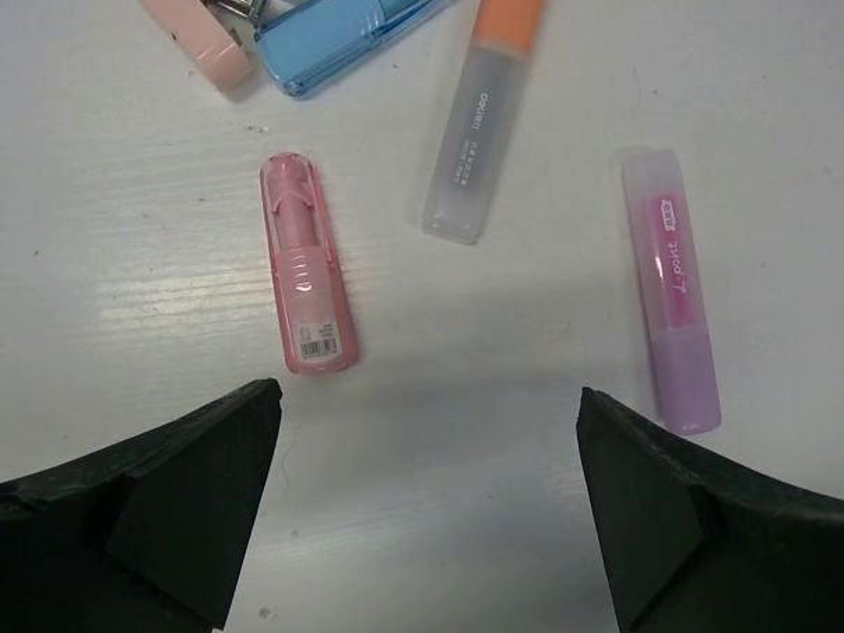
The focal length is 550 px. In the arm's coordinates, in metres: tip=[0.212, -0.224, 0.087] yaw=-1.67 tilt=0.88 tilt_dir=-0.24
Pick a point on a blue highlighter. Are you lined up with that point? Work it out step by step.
Blue highlighter: pixel (327, 35)
Spot straight below the gripper: (403, 376)
Offset right in the picture: about -0.031 m
Offset up in the picture: about 0.128 m
Picture right, in the arm's axes = (cos(yaw), sin(yaw)) = (cos(-1.67), sin(-1.67)) = (-0.099, -0.995)
Picture up, in the arm's axes = (-sin(yaw), cos(yaw)) = (0.995, -0.099)
Move = offset right * picture right + offset up * picture up = -0.031 * (-0.099, -0.995) + 0.128 * (0.995, -0.099) = (0.130, 0.018) m
New position = tip + move = (0.212, -0.224) + (0.130, 0.018) = (0.342, -0.206) m
Distance to move = sqrt(0.130^2 + 0.018^2) = 0.131 m
Lined up (within 0.02 m)? 0.131 >= 0.02, so no
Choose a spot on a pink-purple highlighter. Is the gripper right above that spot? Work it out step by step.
Pink-purple highlighter: pixel (653, 178)
Spot straight below the gripper: (403, 376)
Offset right in the picture: about 0.101 m
Offset up in the picture: about 0.081 m
Picture right, in the arm's axes = (cos(yaw), sin(yaw)) = (cos(-1.67), sin(-1.67)) = (-0.099, -0.995)
Picture up, in the arm's axes = (-sin(yaw), cos(yaw)) = (0.995, -0.099)
Move = offset right * picture right + offset up * picture up = 0.101 * (-0.099, -0.995) + 0.081 * (0.995, -0.099) = (0.071, -0.109) m
New position = tip + move = (0.212, -0.224) + (0.071, -0.109) = (0.283, -0.333) m
Distance to move = sqrt(0.071^2 + (-0.109)^2) = 0.130 m
Lined up (within 0.02 m)? 0.130 >= 0.02, so no
